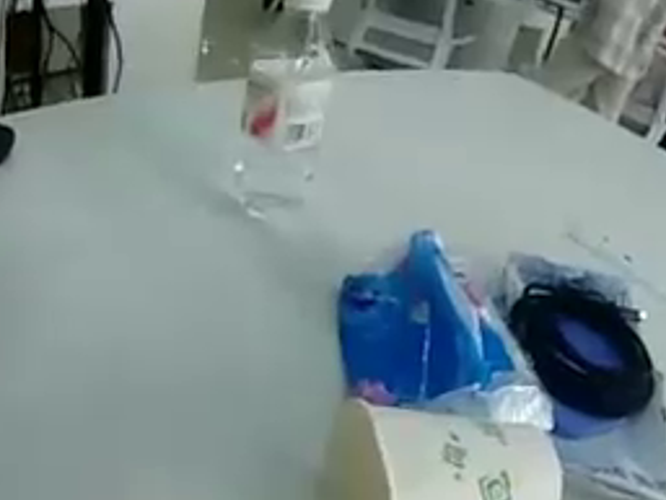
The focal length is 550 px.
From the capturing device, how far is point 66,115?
1.692ft

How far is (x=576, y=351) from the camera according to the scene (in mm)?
307

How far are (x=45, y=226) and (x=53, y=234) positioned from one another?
0.01m

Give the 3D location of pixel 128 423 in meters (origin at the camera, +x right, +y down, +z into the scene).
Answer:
(-0.100, 0.079, 0.240)

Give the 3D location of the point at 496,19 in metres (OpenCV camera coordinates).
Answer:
(0.934, -1.422, 3.020)

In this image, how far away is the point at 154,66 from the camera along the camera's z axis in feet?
6.38

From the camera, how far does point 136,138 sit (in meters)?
0.49

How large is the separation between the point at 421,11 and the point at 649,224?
212.9 cm

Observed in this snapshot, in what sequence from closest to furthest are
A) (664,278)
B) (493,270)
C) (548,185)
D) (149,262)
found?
(149,262)
(493,270)
(664,278)
(548,185)

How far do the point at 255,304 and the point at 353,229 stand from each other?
0.402 ft

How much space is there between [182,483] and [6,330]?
14.3 centimetres

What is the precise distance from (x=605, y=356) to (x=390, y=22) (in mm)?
2455

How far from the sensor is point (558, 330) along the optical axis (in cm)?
32.4

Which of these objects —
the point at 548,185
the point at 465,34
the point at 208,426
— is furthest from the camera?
the point at 465,34

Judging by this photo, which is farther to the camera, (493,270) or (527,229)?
(527,229)

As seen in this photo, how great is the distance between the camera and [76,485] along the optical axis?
206mm

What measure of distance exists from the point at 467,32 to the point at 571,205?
240.4 cm

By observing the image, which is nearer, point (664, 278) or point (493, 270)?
point (493, 270)

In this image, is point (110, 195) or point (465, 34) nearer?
point (110, 195)

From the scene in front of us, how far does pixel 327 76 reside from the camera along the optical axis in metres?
0.37

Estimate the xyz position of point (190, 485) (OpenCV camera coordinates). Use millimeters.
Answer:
(-66, 101, 220)

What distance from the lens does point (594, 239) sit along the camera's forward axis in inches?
19.59

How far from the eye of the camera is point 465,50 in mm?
2807
